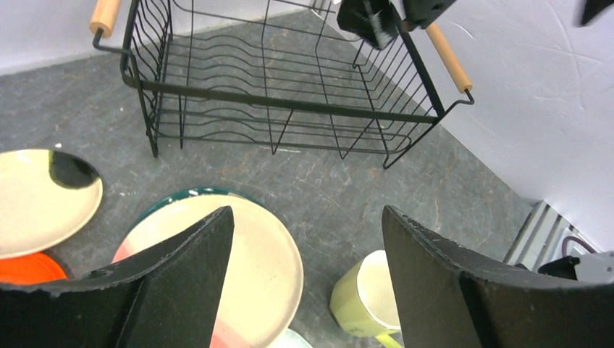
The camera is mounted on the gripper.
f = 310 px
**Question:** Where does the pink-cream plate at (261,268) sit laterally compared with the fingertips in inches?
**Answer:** About 2.3 inches to the left, I think.

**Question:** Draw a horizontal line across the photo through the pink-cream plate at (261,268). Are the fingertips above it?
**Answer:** Yes.

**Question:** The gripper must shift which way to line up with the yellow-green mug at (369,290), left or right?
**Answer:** right

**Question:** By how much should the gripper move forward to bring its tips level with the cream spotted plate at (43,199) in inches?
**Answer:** Still 5.2 inches.

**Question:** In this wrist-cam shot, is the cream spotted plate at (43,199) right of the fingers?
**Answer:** No.

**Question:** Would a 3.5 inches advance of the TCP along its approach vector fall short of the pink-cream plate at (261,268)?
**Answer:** No.

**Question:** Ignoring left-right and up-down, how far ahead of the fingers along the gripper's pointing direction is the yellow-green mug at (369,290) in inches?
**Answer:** It's 1.5 inches.

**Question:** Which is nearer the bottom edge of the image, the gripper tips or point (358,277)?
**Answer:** Point (358,277) is closer to the bottom edge than the gripper tips.

